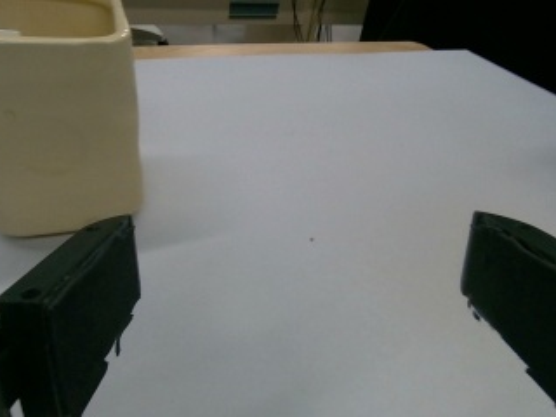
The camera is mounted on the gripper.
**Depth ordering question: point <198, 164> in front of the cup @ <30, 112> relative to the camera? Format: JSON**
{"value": false}

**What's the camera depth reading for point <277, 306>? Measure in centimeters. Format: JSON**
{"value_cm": 20.0}

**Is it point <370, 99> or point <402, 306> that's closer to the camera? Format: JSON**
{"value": "point <402, 306>"}

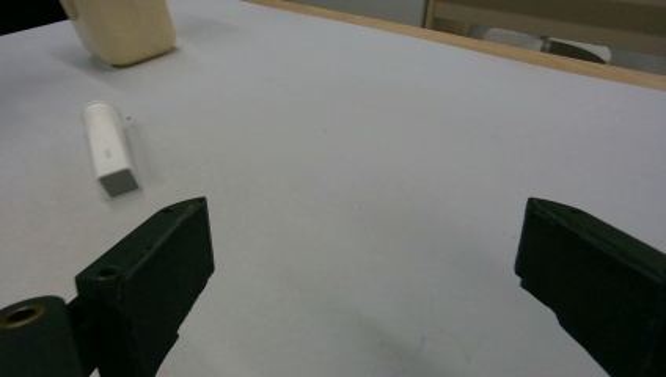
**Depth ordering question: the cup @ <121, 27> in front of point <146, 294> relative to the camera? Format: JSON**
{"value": false}

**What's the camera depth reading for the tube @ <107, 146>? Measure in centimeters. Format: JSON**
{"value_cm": 21.8}

